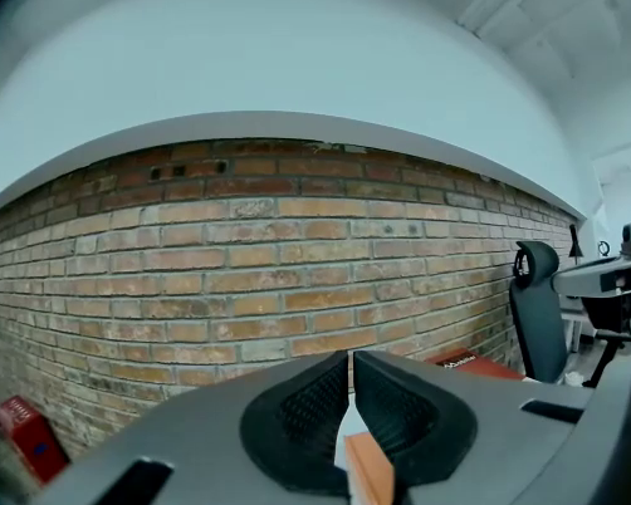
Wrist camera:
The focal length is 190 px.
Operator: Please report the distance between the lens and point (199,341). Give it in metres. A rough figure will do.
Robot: 0.40m, roughly.
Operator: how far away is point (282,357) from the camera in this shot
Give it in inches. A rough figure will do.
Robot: That's 17in.
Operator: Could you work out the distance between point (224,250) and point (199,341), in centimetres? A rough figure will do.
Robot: Roughly 22cm.
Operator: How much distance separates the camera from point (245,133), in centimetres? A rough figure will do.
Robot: Close to 40cm.
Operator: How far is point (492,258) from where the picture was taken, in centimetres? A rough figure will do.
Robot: Roughly 55cm from the viewpoint.
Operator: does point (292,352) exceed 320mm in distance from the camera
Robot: Yes
